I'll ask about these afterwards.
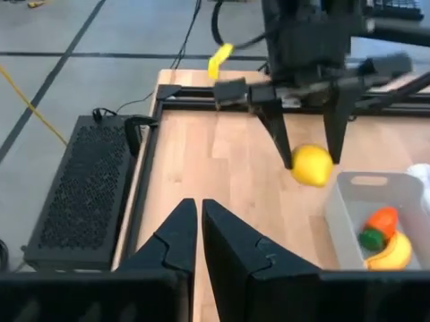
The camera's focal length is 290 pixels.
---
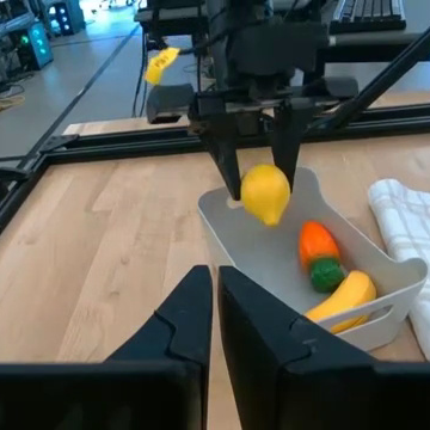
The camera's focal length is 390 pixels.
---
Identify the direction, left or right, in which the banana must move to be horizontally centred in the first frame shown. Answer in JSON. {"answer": "left"}
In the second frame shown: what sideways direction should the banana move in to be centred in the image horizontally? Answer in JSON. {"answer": "left"}
